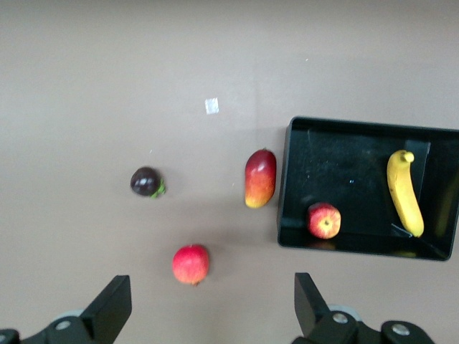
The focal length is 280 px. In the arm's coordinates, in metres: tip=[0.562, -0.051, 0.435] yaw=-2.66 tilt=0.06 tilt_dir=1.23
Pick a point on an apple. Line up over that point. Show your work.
Apple: pixel (324, 216)
Where the gripper would land: (236, 177)
Offset right in the image: about 0.171 m
Offset up in the image: about -0.072 m
Image right, in the arm's axes = (cos(yaw), sin(yaw)) = (cos(-2.66), sin(-2.66)) = (-0.886, -0.463)
Image up, in the arm's axes = (-sin(yaw), cos(yaw)) = (0.463, -0.886)
Move = offset right * image right + offset up * image up = 0.171 * (-0.886, -0.463) + (-0.072) * (0.463, -0.886) = (-0.185, -0.015) m
Goal = tip + move = (0.562, -0.051) + (-0.185, -0.015) = (0.377, -0.066) m
Length of the move = sqrt((-0.185)^2 + (-0.015)^2) = 0.186 m
Lined up before the move (within 0.02 m)? 0.186 >= 0.02, so no
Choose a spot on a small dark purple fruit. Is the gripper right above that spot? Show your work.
Small dark purple fruit: pixel (147, 183)
Where the gripper would land: (236, 177)
Offset right in the image: about -0.174 m
Offset up in the image: about -0.001 m
Image right, in the arm's axes = (cos(yaw), sin(yaw)) = (cos(-2.66), sin(-2.66)) = (-0.886, -0.463)
Image up, in the arm's axes = (-sin(yaw), cos(yaw)) = (0.463, -0.886)
Move = offset right * image right + offset up * image up = -0.174 * (-0.886, -0.463) + (-0.001) * (0.463, -0.886) = (0.154, 0.081) m
Goal = tip + move = (0.562, -0.051) + (0.154, 0.081) = (0.716, 0.030) m
Length of the move = sqrt(0.154^2 + 0.081^2) = 0.174 m
Lined up (within 0.02 m)? 0.174 >= 0.02, so no
